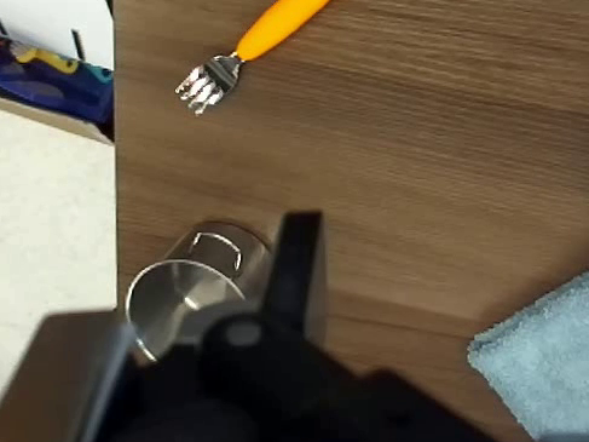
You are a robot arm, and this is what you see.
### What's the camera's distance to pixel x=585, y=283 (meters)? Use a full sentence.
In this image, the depth of pixel x=585, y=283 is roughly 0.549 meters.

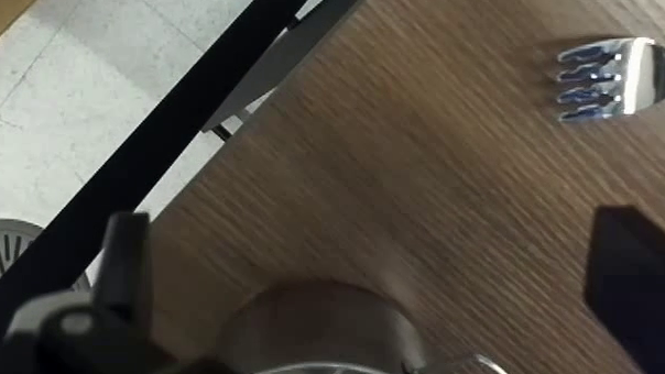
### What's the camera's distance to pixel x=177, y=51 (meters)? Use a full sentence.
In this image, the depth of pixel x=177, y=51 is roughly 1.003 meters.

